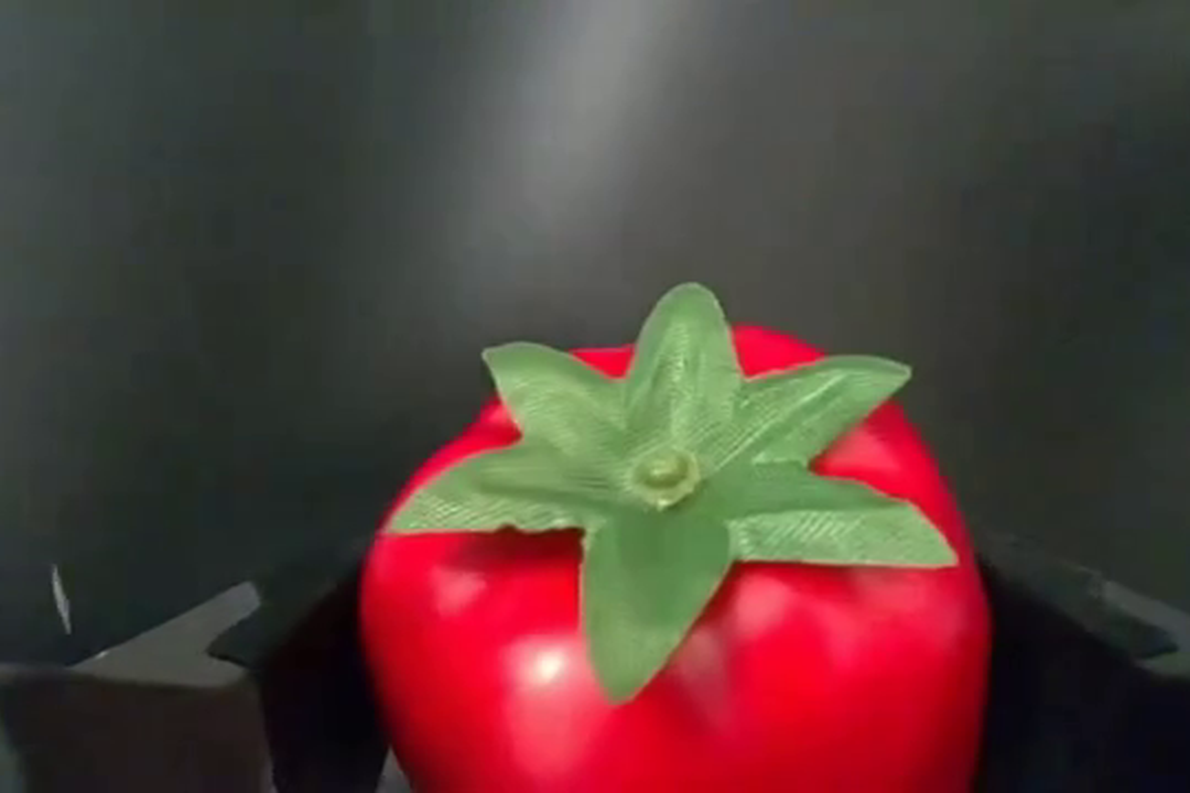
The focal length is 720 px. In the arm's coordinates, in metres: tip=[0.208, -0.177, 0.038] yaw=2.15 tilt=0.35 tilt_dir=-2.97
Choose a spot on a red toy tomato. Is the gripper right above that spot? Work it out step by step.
Red toy tomato: pixel (677, 595)
Going straight down, the gripper lands at: (656, 526)
Offset right in the image ≈ -0.009 m (measured parallel to the ground, though from here the point appears right of the landing spot)
Offset up in the image ≈ 0.003 m
Image right, in the arm's axes = (cos(yaw), sin(yaw)) = (cos(2.15), sin(2.15)) = (-0.547, 0.837)
Image up, in the arm's axes = (-sin(yaw), cos(yaw)) = (-0.837, -0.547)
Move = offset right * image right + offset up * image up = -0.009 * (-0.547, 0.837) + 0.003 * (-0.837, -0.547) = (0.002, -0.009) m
New position = tip + move = (0.208, -0.177) + (0.002, -0.009) = (0.210, -0.186) m
Length of the move = sqrt(0.002^2 + (-0.009)^2) = 0.009 m
Lined up (within 0.02 m)? 0.009 < 0.02, so yes
